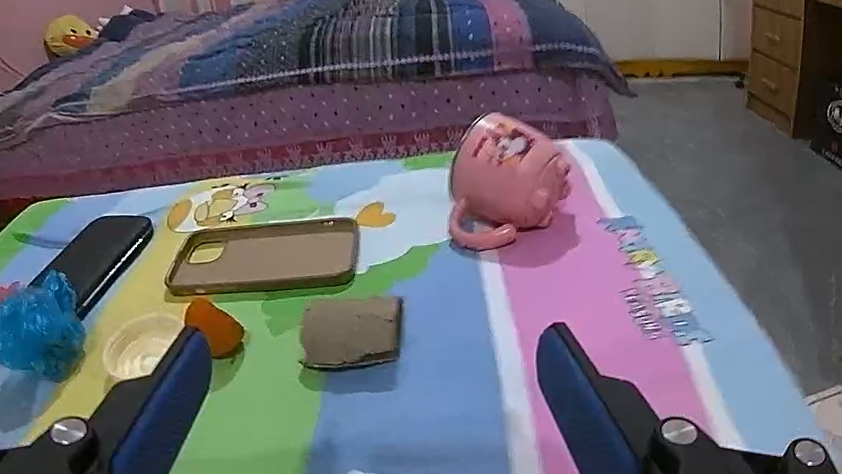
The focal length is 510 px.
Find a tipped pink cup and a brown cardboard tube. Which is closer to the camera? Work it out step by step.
Tipped pink cup: at (505, 182), depth ≈ 34.2 cm
Brown cardboard tube: at (354, 334), depth ≈ 26.6 cm
Depths: 26.6 < 34.2
Answer: brown cardboard tube
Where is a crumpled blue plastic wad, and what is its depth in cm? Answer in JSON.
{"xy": [38, 322], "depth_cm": 26.3}
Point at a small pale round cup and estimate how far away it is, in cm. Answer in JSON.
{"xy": [140, 347], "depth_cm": 30.3}
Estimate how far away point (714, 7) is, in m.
2.046
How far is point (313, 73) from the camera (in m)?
1.091
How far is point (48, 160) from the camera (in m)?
1.283
